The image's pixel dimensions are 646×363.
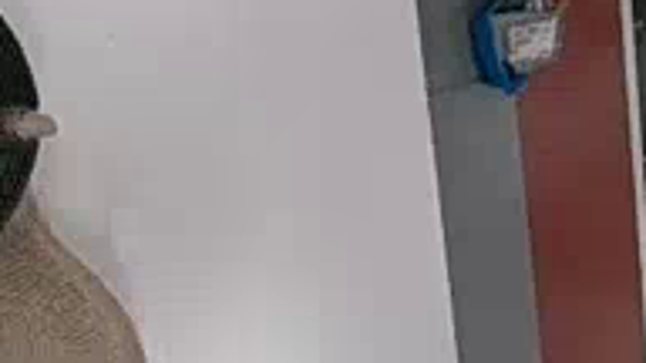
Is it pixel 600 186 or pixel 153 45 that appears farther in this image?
pixel 600 186

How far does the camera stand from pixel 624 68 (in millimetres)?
2665

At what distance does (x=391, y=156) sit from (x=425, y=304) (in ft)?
0.267

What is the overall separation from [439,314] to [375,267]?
0.062 m

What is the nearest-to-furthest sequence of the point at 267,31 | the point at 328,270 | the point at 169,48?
1. the point at 169,48
2. the point at 267,31
3. the point at 328,270

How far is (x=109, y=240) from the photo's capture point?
243mm

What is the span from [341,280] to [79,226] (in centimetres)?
13.5

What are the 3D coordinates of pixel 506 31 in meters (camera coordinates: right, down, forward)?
(0.464, -0.384, 1.859)

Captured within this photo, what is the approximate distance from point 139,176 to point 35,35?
0.060m

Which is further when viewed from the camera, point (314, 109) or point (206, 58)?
point (314, 109)

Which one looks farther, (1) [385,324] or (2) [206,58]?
(1) [385,324]

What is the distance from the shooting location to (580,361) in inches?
101.35

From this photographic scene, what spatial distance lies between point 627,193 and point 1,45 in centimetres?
281.7

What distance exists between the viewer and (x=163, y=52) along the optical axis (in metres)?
0.254

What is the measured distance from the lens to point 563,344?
248.6cm

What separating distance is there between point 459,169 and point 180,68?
170.8 cm

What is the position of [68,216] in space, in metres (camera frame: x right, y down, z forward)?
(-0.082, 0.011, 0.232)

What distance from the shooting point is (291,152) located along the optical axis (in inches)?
11.99

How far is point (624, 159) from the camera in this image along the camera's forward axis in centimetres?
270.0

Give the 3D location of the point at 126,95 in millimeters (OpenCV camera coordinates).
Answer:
(-67, -30, 244)

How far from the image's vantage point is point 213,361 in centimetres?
28.1

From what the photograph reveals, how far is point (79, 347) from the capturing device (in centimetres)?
21.7

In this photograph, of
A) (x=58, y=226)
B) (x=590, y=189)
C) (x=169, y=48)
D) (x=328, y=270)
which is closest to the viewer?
(x=58, y=226)
